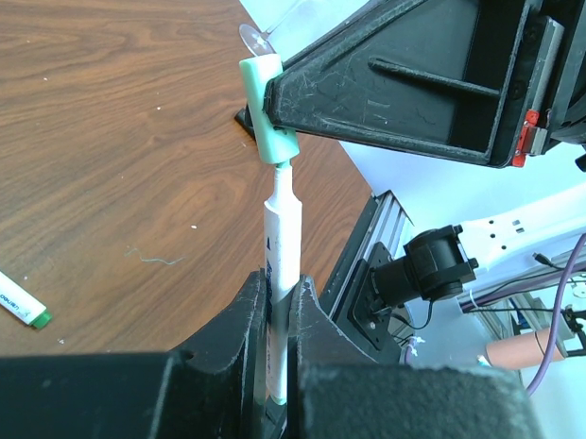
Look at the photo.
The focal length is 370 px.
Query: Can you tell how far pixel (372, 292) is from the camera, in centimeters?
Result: 53.0 cm.
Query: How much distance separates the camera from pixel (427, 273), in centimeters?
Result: 47.5 cm.
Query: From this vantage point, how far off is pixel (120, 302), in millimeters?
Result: 274 mm.
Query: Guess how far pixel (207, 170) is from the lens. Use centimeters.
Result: 40.9 cm.
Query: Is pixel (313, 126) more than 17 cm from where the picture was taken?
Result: No.
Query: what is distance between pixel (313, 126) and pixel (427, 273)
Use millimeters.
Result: 412 mm.
